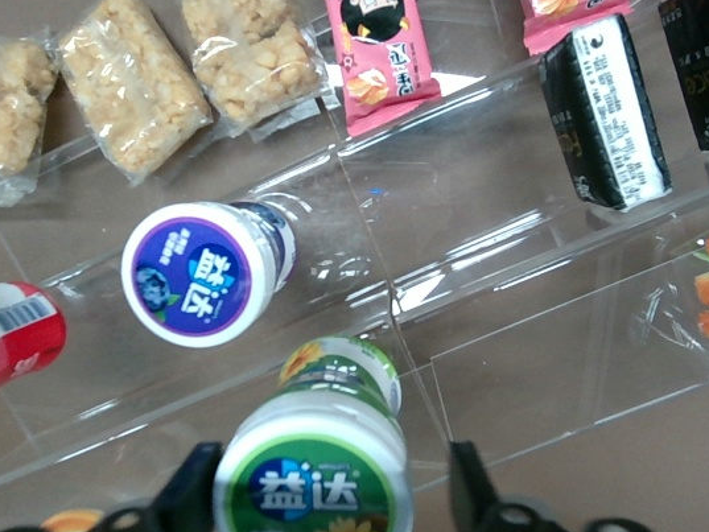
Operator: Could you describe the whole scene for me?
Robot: The view looks down on clear plastic trays or shelves holding packaged snacks and small canisters. There are clear-wrapped crispy-looking blocks, pink and black packets, a red item with a barcode, and white canisters with purple and green lid labels. Black gripper fingers are visible along the bottom edge.
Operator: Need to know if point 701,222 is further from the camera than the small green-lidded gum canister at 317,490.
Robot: Yes.
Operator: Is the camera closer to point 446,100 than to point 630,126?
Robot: No.
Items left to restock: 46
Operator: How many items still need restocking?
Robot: There are 46 items left to restock.
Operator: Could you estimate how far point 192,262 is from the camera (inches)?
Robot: 7.4 inches.
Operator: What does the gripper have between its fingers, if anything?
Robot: A white canister with a green label
